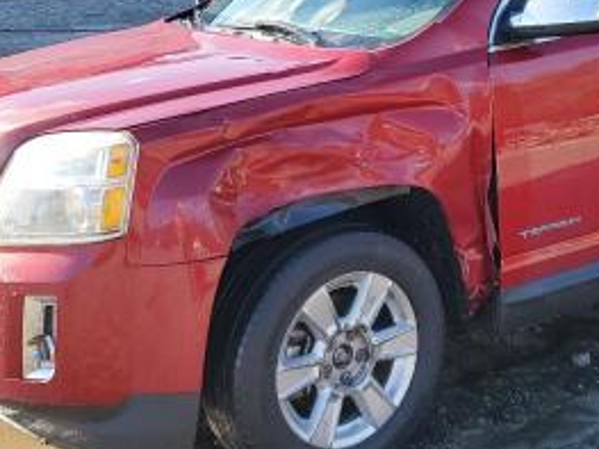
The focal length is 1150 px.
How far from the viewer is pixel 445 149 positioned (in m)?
3.65

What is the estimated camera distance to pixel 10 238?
129 inches

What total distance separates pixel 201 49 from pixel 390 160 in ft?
3.08

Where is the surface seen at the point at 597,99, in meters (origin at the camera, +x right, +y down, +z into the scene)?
(1.05, -0.44, 3.96)

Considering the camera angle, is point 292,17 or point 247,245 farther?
point 292,17

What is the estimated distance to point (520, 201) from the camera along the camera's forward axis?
3849 millimetres

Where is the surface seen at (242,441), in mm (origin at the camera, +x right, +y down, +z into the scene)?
(-161, 630, 3449)

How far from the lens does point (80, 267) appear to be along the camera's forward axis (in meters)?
3.17

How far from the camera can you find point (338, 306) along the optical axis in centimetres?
362

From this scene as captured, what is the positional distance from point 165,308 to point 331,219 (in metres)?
0.62

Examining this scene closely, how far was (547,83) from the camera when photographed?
3847 mm

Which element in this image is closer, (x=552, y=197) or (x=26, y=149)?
(x=26, y=149)

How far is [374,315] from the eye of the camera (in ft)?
12.0

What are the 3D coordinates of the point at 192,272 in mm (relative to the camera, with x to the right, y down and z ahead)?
(-289, 130, 3237)

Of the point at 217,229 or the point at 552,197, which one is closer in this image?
the point at 217,229

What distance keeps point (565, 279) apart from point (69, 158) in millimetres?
1794

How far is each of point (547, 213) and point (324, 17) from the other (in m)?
1.08

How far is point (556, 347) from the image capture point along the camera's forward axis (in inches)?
182

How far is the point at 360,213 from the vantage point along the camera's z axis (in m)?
3.71

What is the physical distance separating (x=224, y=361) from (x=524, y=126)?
127 centimetres

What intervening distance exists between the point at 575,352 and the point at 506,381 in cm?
40
